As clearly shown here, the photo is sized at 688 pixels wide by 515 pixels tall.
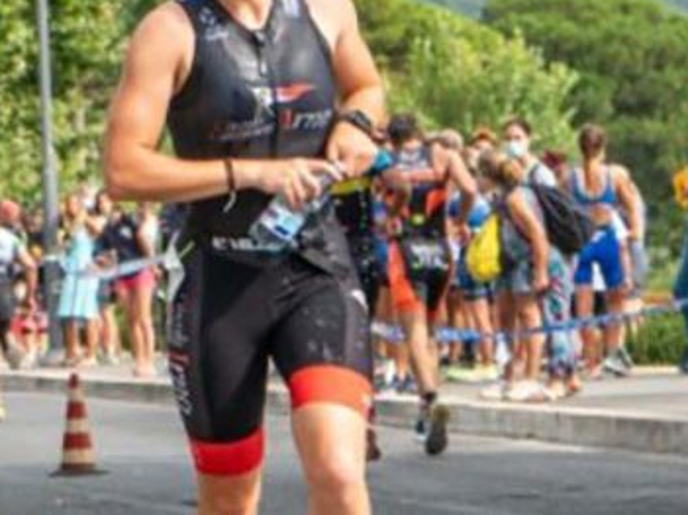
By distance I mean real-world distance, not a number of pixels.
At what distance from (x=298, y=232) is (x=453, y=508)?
7.87m

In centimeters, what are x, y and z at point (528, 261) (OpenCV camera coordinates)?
(119, 3, 2379)

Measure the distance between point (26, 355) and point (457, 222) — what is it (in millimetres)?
20784

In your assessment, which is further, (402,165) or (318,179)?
(402,165)

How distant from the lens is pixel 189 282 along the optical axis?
765 cm

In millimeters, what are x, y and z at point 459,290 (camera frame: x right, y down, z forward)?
(900, 259, 28718)

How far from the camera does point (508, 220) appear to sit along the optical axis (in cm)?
2382

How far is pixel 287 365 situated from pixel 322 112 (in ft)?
1.77

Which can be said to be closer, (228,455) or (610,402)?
(228,455)

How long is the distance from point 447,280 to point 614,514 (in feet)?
19.3

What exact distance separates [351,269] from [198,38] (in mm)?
580

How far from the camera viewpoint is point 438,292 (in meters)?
20.5

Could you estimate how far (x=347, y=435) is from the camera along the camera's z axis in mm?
7483

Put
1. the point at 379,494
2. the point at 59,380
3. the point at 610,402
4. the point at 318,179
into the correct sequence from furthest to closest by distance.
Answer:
the point at 59,380
the point at 610,402
the point at 379,494
the point at 318,179

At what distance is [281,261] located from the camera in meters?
7.56

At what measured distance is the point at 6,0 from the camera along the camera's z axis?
73.0 meters

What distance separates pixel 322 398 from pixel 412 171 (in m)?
13.0

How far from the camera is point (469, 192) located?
2289 centimetres

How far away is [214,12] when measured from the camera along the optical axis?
765cm

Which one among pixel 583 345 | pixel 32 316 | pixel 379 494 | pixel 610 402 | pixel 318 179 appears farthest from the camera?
pixel 32 316

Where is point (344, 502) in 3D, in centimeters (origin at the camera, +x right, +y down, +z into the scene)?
(0, 50, 749)

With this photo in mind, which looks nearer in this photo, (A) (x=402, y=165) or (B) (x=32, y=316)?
(A) (x=402, y=165)

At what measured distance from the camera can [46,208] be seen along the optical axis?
154 ft
